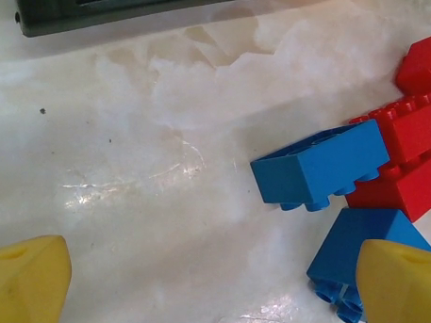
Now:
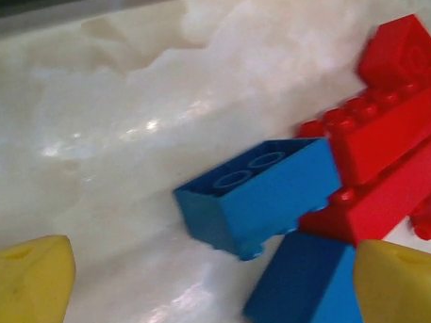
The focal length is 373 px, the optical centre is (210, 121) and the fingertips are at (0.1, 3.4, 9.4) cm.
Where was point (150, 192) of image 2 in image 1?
[234, 162]
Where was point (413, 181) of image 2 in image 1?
out of view
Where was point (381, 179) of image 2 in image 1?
[422, 161]
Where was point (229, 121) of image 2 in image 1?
[292, 113]
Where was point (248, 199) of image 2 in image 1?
[316, 157]
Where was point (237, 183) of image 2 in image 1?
[305, 148]
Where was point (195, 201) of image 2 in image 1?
[272, 165]
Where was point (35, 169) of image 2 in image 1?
[152, 133]
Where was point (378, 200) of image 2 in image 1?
[421, 176]
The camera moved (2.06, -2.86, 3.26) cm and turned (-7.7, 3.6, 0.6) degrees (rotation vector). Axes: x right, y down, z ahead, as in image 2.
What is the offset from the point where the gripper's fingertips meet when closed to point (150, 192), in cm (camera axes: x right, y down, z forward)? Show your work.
Same point in image 1: (234, 162)
Lens distortion: small
Corrected for the turn = (234, 162) rotated by (7.7, -3.6, -0.6) degrees = (211, 112)
Shift in y = 112 - 192 = -80 px
Pixels from centre = 112 - 121 = -9 px
Depth = (focal length · move down - pixels from centre · move ahead) / shift = (373 · (-2.86) - (-9) · 3.26) / (-80) = (-1066.78 - (-29.34)) / (-80) = -1037.44 / (-80) = 13.0 cm
Right of the camera = (x - centre x) · depth / focal length = (150 - 210) · 13.0 / 373 = -2.1 cm
Down from the camera = (y - centre y) · depth / focal length = (192 - 121) · 13.0 / 373 = 2.5 cm
From the fingertips = (right, down, depth) - fingertips = (-2.1, 2.5, 13.0) - (0.1, 3.4, 9.4) = (-2.2, -0.9, 3.6) cm
Between the fingers? no
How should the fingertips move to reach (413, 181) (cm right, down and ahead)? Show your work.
Same point in image 1: out of view, so can't triangulate
Depth ≈ 15.3 cm
Right of the camera = (x - centre x) · depth / focal length = (413 - 210) · 15.3 / 373 = 8.3 cm
Down from the camera = (y - centre y) · depth / focal length = (181 - 121) · 15.3 / 373 = 2.5 cm
From the fingertips = (right, down, depth) - fingertips = (8.3, 2.5, 15.3) - (0.1, 3.4, 9.4) = (8.2, -0.9, 5.9) cm
Between the fingers? no
